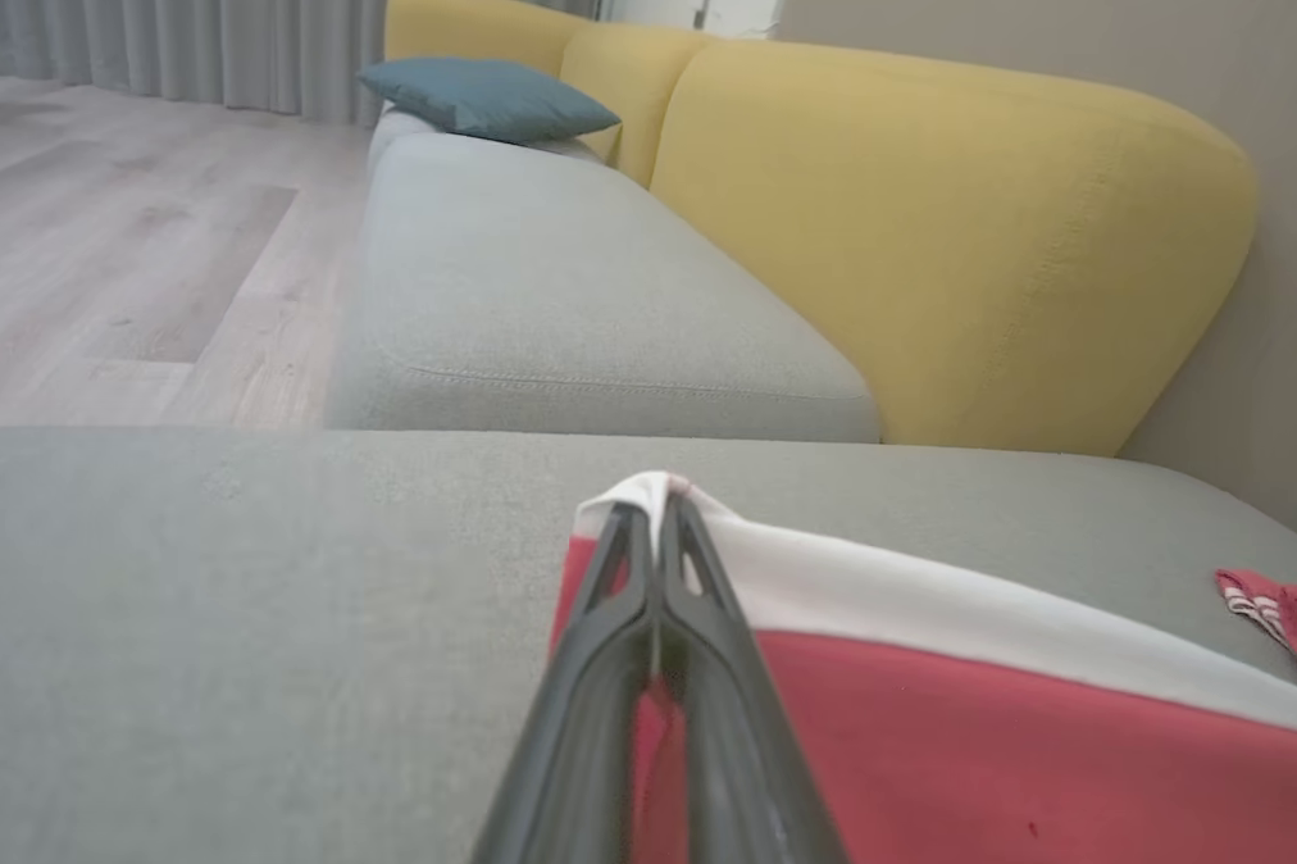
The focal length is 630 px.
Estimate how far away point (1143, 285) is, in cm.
60.5
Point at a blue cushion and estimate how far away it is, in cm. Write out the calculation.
Pixel: (485, 96)
Endpoints: (359, 75), (619, 121)
Apparent span = sqrt((619 - 359)^2 + (121 - 75)^2) = 264 px
Actual span ≈ 64.6 cm
Distance = focal length * actual span / apparent span = 630 * 64.6 / 264 = 154.2 cm
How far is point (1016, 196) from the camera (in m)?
0.60
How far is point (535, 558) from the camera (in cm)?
28.9
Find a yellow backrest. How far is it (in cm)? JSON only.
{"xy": [945, 228], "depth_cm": 67.6}
